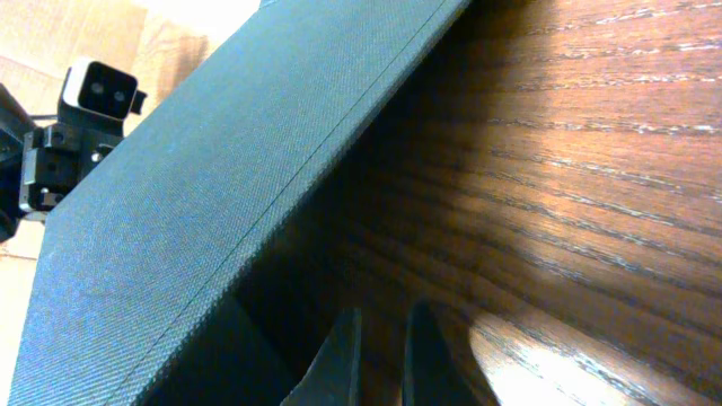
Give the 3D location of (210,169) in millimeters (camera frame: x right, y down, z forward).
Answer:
(-43, -9, 106)

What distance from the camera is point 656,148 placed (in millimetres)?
69

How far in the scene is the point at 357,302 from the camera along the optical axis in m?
0.12

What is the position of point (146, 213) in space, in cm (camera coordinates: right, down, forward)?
(-6.5, 0.4, 11.2)

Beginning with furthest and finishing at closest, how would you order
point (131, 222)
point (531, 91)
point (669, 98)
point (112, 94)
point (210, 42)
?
point (210, 42)
point (112, 94)
point (131, 222)
point (531, 91)
point (669, 98)

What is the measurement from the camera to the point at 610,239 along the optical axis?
0.237 feet

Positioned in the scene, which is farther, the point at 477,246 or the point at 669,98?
the point at 477,246

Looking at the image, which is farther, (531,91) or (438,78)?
(438,78)

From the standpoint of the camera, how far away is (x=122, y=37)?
29.97 inches

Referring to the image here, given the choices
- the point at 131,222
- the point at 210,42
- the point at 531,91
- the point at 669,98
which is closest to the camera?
the point at 669,98

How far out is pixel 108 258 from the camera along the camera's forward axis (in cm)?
10.6

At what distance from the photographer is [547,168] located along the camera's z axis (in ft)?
0.28

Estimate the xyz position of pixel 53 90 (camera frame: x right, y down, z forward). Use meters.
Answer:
(-0.604, -0.220, 0.720)

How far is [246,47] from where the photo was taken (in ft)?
0.60

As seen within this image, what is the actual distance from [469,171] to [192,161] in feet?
0.29

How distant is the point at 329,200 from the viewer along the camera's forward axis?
14.7cm

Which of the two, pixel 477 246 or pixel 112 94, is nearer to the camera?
pixel 477 246

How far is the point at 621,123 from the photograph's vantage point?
7.5 cm

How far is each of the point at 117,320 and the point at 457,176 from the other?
0.295ft

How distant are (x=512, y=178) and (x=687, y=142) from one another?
0.03 meters

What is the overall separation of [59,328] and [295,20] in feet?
0.47

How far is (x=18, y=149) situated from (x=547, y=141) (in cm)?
41.0

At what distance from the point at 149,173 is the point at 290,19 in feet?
0.31
